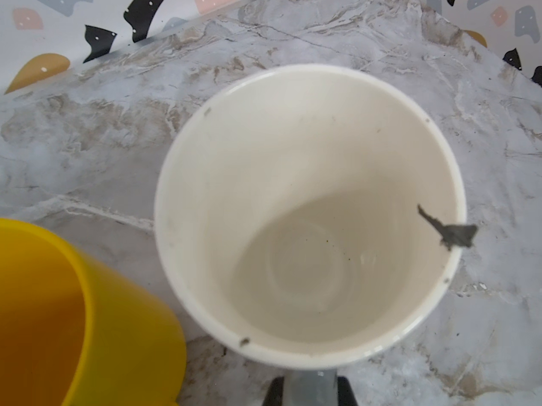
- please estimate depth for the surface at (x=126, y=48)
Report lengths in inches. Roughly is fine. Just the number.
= 13
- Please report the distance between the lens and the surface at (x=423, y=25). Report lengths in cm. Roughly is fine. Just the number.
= 32
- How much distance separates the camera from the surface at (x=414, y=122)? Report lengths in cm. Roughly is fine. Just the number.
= 8
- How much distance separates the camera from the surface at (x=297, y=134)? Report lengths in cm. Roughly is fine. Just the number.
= 11
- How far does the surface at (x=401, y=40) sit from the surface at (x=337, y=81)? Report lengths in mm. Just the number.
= 276
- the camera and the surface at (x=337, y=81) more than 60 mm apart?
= yes
